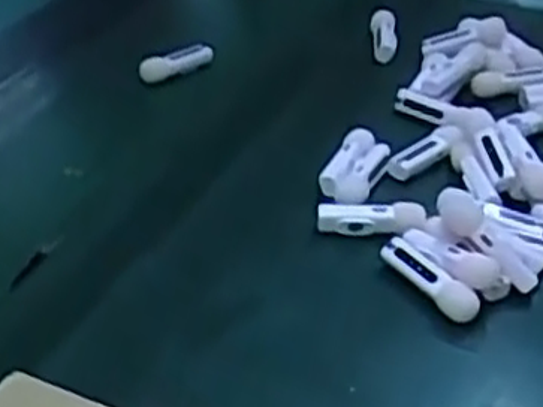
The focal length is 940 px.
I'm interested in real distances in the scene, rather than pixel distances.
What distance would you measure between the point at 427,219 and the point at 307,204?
2.80 inches

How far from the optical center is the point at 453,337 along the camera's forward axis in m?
0.51

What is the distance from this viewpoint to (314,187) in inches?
23.51

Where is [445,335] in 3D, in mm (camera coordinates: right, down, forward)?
(92, 71, 514)

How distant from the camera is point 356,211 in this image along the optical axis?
572 mm

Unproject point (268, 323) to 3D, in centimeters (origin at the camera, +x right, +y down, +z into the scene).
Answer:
(-0.2, 6.4, 50.0)

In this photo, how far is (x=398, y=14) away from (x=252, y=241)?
0.31 metres

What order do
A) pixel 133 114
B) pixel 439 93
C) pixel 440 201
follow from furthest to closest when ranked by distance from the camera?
pixel 133 114, pixel 439 93, pixel 440 201

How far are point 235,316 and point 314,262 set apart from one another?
0.08 m

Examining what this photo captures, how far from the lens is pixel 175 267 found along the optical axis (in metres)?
0.52

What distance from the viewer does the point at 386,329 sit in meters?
0.51

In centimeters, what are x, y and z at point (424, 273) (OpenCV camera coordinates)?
(8.4, 3.9, 53.4)

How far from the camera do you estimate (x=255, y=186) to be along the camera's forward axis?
1.936 ft

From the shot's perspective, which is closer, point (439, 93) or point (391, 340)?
point (391, 340)

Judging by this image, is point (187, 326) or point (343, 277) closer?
point (187, 326)

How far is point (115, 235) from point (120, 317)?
5.46 inches

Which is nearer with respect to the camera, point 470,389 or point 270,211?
point 470,389

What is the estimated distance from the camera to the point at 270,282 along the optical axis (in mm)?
527

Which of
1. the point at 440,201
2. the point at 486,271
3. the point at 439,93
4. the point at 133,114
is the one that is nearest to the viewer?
the point at 486,271

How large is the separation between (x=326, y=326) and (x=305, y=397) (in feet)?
0.18

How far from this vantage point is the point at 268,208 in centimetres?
57.2

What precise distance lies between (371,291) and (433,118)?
19.0 cm

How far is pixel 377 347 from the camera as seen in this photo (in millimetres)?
499
